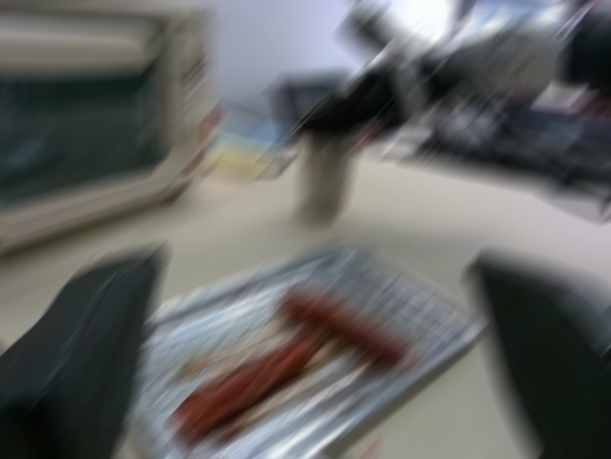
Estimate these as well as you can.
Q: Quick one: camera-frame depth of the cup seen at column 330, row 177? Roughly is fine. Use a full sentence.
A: The cup seen at column 330, row 177 has a depth from the camera of 0.49m.
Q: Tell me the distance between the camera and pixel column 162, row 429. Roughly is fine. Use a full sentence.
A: The estimated depth of pixel column 162, row 429 from the camera is 0.21m.
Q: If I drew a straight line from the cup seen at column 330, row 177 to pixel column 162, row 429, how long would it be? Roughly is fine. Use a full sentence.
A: A string stretched from the cup seen at column 330, row 177 to pixel column 162, row 429 would measure 0.33m.
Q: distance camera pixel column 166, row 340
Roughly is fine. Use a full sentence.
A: In this image, the depth of pixel column 166, row 340 is roughly 0.27m.
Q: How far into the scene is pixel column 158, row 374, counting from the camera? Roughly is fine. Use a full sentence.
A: The camera sees pixel column 158, row 374 at a depth of 0.25m.
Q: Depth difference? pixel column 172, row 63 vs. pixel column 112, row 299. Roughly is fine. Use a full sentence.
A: Subtracting the depth of pixel column 112, row 299 from that of pixel column 172, row 63 gives 0.35m.
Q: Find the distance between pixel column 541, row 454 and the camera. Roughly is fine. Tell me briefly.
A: Measured from the camera, pixel column 541, row 454 is 0.08m away.
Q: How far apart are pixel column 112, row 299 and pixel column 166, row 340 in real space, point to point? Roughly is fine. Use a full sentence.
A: A straight line from pixel column 112, row 299 to pixel column 166, row 340 would be 0.22m long.
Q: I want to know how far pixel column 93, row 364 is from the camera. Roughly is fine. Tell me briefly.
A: Pixel column 93, row 364 is at a depth of 0.06m.
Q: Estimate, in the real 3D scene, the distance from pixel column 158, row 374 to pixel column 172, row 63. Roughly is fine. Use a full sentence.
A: Going straight from pixel column 158, row 374 to pixel column 172, row 63 covers 0.29m.
